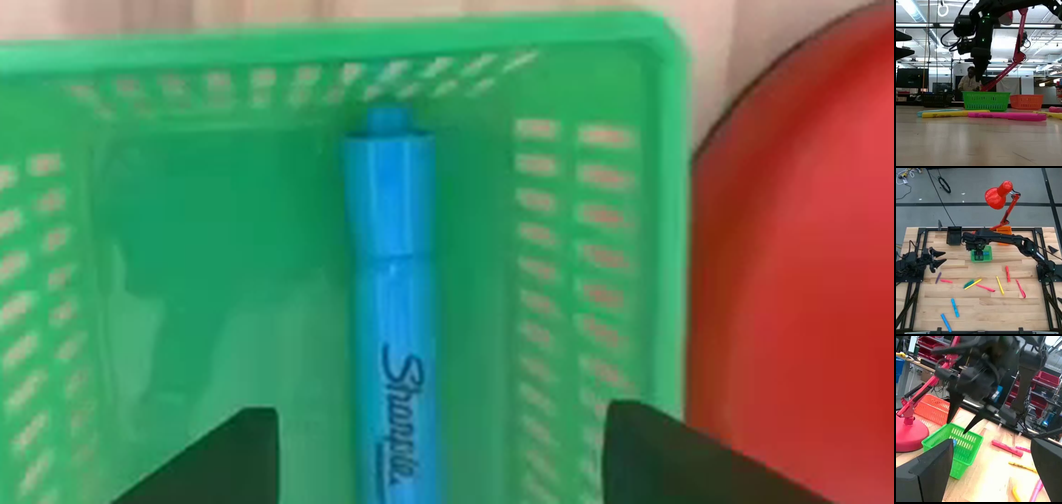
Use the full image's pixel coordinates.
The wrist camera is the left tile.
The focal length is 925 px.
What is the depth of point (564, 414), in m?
0.181
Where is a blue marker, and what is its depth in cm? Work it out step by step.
Position in the image: (391, 428)
Edges: (355, 393), (435, 392)
Size in pixels = √((435 − 355)² + (393 − 392)²) = 80 px
True size ≈ 1.6 cm
Depth = focal length × true size ÷ size in pixels = 925 × 1.6 ÷ 80 = 18.5 cm
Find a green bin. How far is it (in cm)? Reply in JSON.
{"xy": [12, 280], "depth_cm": 14.7}
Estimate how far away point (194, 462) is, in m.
0.086
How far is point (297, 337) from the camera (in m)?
0.197
